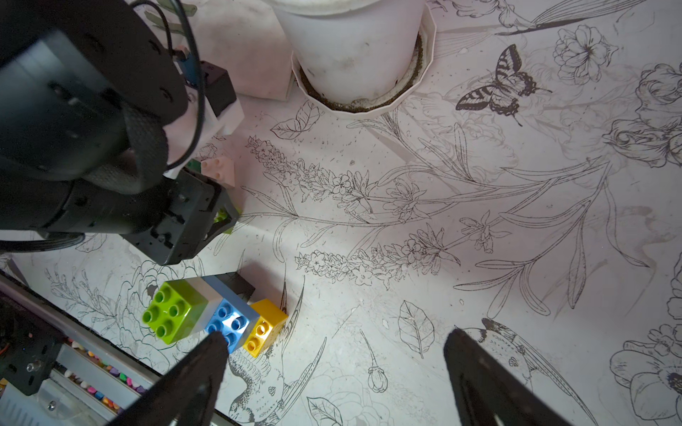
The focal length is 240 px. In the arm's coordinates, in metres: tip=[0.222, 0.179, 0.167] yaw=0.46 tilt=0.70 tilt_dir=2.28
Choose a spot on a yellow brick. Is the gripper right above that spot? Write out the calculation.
Yellow brick: pixel (271, 323)
Spot straight below the gripper: (367, 295)
Error right in the picture ≈ -0.088 m
Error up in the picture ≈ -0.022 m
Picture right, in the arm's axes = (cos(yaw), sin(yaw)) = (cos(0.46), sin(0.46)) = (0.896, 0.444)
Picture up, in the arm's axes = (-sin(yaw), cos(yaw)) = (-0.444, 0.896)
Move = error right * picture right + error up * picture up = -0.088 * (0.896, 0.444) + (-0.022) * (-0.444, 0.896) = (-0.069, -0.059) m
Target = tip + move = (0.222, 0.179) + (-0.069, -0.059) = (0.153, 0.120) m
Distance to move = sqrt((-0.069)^2 + (-0.059)^2) = 0.091 m
Lined up (within 0.02 m)? 0.091 >= 0.02, so no
